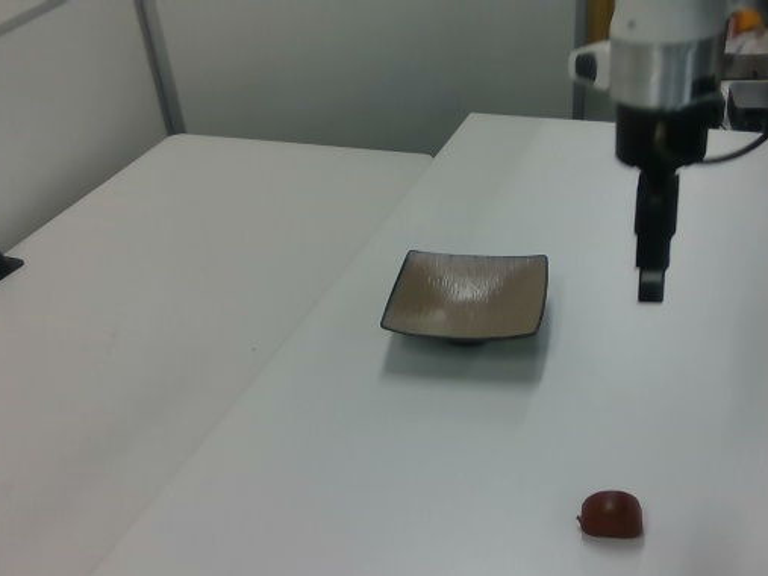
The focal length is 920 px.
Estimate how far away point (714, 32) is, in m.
0.696
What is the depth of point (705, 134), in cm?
75.2
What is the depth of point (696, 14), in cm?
68.3
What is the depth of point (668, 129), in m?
0.733
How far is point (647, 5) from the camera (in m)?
0.684
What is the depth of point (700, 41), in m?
0.694
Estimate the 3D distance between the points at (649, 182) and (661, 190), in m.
0.013
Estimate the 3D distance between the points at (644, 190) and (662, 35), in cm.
12.6
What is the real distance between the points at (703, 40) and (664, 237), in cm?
15.1
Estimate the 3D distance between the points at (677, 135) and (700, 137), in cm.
2.4
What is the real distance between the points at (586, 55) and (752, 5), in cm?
14.1
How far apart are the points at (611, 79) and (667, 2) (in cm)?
7.9
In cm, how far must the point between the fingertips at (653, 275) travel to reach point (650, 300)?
4.9
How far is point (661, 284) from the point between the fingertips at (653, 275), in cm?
5.3
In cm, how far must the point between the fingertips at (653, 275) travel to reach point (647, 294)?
5.7
